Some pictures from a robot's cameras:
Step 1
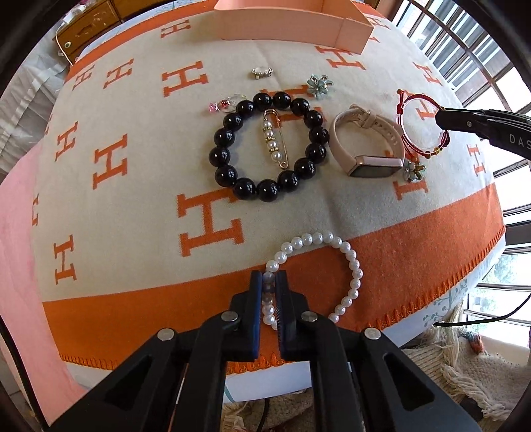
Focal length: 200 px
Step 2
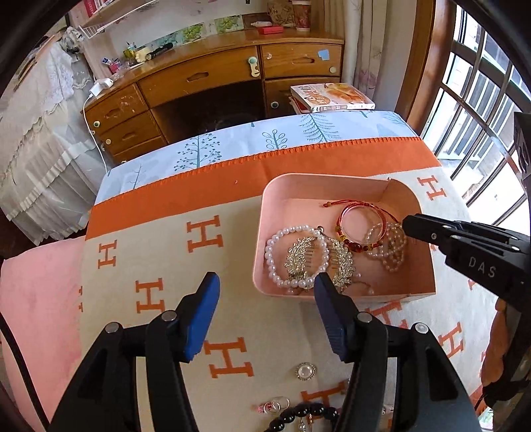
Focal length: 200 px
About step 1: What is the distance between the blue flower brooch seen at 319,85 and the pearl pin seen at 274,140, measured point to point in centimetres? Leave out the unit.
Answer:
7.0
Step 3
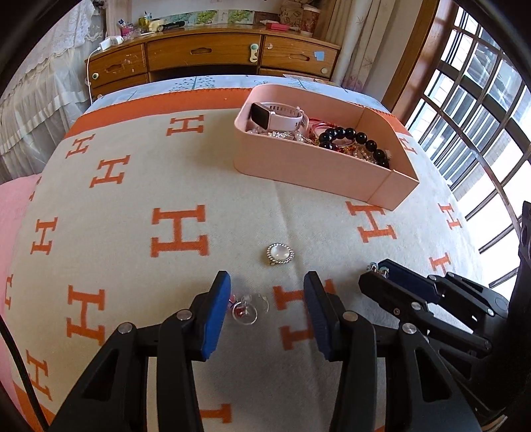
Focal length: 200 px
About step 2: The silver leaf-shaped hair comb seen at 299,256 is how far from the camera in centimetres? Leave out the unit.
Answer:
20.7
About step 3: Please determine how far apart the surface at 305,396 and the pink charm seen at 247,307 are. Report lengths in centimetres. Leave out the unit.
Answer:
7.6
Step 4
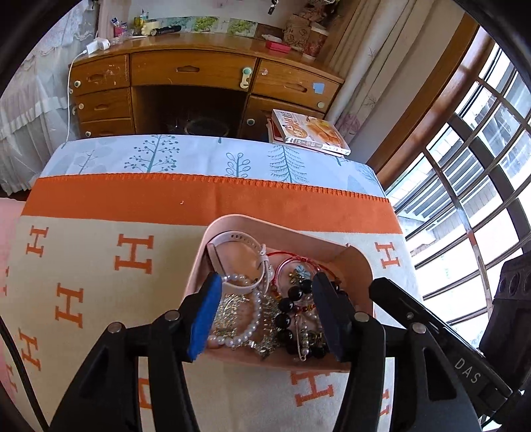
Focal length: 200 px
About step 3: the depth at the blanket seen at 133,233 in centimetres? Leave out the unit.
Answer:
14.2
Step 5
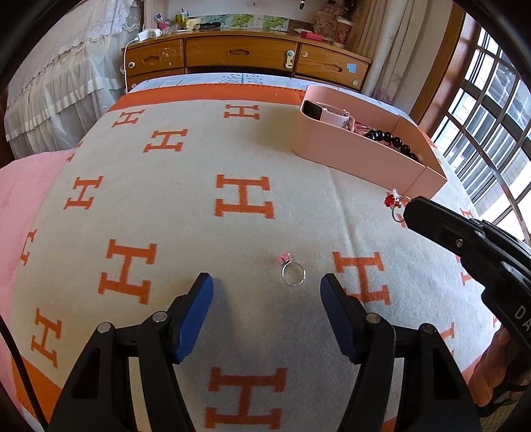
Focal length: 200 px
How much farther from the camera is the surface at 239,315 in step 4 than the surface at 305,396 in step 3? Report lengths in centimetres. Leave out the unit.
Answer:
7.6
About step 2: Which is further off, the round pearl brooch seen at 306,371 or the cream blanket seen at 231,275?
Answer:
cream blanket
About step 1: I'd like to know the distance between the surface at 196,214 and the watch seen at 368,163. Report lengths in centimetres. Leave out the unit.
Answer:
12.7
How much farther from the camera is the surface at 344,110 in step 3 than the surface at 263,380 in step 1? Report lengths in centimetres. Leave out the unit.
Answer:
9.9
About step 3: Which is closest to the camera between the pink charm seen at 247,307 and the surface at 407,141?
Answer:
pink charm seen at 247,307
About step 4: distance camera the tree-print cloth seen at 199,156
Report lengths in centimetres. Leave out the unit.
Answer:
28.3
